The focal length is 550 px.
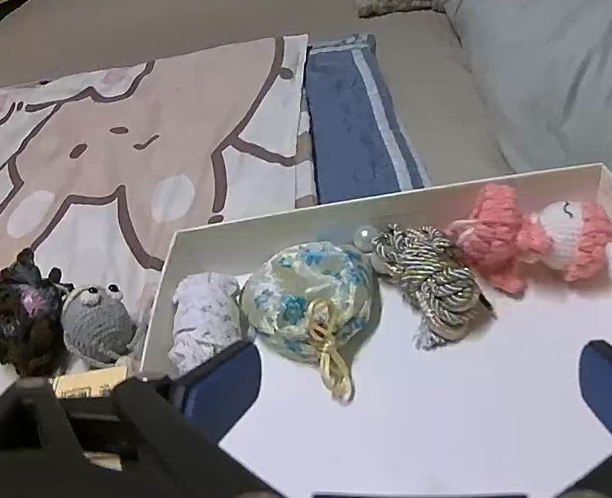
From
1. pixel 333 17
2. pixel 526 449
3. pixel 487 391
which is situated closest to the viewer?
pixel 526 449

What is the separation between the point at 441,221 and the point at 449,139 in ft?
0.546

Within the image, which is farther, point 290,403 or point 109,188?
point 109,188

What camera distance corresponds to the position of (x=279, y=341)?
34.0cm

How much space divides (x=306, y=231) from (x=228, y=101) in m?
0.245

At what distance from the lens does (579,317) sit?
320mm

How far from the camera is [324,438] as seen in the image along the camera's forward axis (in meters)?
0.306

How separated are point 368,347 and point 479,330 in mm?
70

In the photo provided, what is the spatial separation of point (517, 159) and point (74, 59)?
0.675 meters

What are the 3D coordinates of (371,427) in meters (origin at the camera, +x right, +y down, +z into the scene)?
(0.034, 0.102, 0.305)

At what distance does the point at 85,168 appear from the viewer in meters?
0.546

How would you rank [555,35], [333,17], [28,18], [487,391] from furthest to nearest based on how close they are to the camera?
1. [28,18]
2. [333,17]
3. [555,35]
4. [487,391]

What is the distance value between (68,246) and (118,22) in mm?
530

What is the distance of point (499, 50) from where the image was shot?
48.3cm

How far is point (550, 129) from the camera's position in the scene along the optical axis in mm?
417

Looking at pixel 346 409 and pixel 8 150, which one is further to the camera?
pixel 8 150

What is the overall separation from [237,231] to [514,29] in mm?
325

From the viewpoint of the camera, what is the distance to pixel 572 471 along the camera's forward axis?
25.4cm

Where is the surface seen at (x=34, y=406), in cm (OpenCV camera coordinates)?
(-4.7, 2.7, 8.3)

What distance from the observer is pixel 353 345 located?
34.6 centimetres

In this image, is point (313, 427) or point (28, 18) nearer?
point (313, 427)

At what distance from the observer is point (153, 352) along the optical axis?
0.327 m

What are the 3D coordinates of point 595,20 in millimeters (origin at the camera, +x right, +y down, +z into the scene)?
(250, -204, 410)
